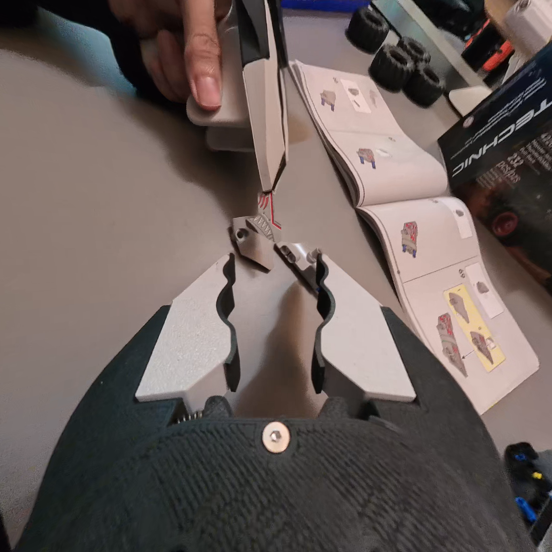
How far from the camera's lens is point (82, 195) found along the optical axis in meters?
0.146

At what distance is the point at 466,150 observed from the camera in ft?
0.900

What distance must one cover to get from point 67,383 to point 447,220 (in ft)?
1.036

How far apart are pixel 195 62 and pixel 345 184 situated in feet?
0.501

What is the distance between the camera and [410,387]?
6.4 cm

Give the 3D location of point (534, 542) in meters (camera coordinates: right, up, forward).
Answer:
(0.143, -0.148, 0.128)

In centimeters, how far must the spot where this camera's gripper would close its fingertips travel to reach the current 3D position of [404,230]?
13.0

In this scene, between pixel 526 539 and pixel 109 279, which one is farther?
pixel 109 279

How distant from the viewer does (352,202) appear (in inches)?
8.74

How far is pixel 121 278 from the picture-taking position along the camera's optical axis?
0.137 metres

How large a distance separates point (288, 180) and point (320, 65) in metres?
0.203

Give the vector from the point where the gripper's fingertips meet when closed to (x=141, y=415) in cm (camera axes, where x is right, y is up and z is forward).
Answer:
(-3.3, -4.9, -9.6)

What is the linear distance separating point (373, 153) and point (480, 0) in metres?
2.161

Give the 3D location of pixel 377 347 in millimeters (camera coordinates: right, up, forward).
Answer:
(33, -23, 75)

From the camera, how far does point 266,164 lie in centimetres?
13.6

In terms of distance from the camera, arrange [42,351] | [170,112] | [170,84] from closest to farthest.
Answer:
[42,351] < [170,84] < [170,112]

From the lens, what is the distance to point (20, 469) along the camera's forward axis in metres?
0.098

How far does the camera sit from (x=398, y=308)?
194mm

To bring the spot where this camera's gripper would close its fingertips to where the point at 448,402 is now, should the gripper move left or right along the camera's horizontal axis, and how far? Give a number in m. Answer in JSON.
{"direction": "right", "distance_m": 0.045}

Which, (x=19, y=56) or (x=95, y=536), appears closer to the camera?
(x=95, y=536)

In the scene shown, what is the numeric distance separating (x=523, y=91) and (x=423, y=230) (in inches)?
6.97

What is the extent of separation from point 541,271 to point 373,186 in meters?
0.227

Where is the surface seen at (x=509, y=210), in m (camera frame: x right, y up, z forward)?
(0.255, 0.071, 0.252)

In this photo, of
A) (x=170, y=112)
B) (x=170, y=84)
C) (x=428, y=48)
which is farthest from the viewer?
(x=428, y=48)

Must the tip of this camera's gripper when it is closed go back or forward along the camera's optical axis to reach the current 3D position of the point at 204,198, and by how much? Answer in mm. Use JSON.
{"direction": "forward", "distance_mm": 20}

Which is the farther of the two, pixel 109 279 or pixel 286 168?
pixel 286 168

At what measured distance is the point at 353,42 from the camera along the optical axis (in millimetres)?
337
